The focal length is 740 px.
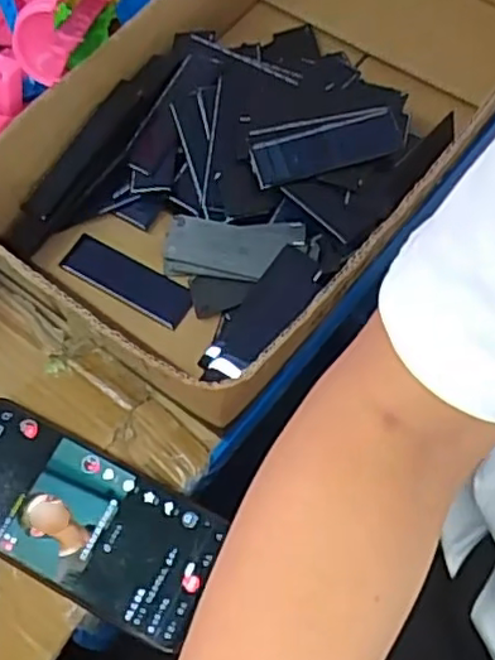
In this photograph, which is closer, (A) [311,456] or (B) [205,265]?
(A) [311,456]

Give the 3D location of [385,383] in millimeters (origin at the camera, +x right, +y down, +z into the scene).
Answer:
(54, 21, 293)

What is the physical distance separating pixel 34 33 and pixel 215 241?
18.0cm

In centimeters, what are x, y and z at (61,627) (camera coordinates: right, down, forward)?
(-10.3, 16.4, 39.7)

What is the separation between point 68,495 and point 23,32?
289 millimetres

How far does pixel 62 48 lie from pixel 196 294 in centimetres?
19.8

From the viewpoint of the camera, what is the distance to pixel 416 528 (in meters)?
0.29

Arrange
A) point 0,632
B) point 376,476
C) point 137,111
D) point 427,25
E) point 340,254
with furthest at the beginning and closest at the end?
point 427,25 > point 137,111 > point 340,254 > point 0,632 > point 376,476

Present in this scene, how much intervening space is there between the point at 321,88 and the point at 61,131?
17.9 cm

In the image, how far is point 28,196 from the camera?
488mm

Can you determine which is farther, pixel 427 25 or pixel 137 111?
pixel 427 25

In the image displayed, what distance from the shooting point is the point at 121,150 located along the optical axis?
495 millimetres

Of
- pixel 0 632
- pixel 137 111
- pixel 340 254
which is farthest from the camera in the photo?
pixel 137 111

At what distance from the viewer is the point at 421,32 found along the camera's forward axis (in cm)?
62.5

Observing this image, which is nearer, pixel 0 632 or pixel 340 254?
pixel 0 632

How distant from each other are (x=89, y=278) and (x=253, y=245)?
111mm

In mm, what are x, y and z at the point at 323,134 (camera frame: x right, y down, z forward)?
(47, -123, 474)

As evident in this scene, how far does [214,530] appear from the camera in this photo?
0.41m

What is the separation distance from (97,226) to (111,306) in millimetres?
62

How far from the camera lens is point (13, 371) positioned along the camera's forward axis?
461mm

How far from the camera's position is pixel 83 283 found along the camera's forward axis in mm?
476

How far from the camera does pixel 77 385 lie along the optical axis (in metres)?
0.45

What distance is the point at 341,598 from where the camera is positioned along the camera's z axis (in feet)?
0.90
